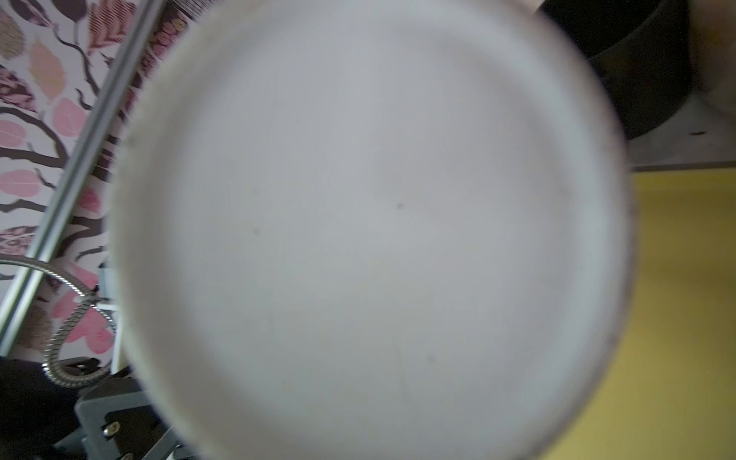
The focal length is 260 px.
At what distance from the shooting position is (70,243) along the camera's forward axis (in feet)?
1.684

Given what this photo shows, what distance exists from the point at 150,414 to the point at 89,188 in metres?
0.551

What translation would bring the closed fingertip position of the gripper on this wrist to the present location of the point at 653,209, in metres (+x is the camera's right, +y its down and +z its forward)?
(0.210, -0.056, 0.087)

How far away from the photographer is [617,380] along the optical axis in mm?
169

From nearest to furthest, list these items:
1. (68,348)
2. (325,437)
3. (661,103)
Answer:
(325,437)
(661,103)
(68,348)

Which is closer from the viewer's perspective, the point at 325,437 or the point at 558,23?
the point at 325,437

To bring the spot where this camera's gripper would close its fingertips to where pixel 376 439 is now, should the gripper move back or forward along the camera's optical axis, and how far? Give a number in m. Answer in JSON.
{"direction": "back", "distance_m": 0.037}

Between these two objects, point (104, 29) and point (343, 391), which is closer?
point (343, 391)

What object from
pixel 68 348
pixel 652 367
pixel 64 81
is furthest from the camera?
pixel 68 348

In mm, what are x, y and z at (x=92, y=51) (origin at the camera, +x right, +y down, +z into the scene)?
(-523, -309, 507)

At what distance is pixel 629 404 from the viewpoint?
0.162 m

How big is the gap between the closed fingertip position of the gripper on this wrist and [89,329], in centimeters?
74.6

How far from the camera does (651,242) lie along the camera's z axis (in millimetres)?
177

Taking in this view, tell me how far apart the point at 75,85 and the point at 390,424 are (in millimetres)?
763

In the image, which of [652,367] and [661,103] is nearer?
[652,367]

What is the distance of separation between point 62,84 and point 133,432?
64.0 centimetres

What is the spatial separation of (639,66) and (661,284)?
130 millimetres

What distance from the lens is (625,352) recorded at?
0.557 ft

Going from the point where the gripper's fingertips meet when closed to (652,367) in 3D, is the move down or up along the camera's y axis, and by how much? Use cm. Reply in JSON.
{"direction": "down", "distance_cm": 3.6}

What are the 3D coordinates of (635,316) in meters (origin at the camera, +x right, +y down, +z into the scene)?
(0.185, 0.061, 0.171)

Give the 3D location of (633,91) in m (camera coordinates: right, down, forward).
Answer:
(0.182, -0.078, 0.169)

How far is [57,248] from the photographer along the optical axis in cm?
50.0

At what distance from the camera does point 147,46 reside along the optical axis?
1.795ft

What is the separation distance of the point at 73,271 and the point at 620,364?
2.706ft

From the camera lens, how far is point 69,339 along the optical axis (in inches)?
21.00

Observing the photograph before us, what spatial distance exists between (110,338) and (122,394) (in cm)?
57.8

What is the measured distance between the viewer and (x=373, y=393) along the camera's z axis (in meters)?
0.071
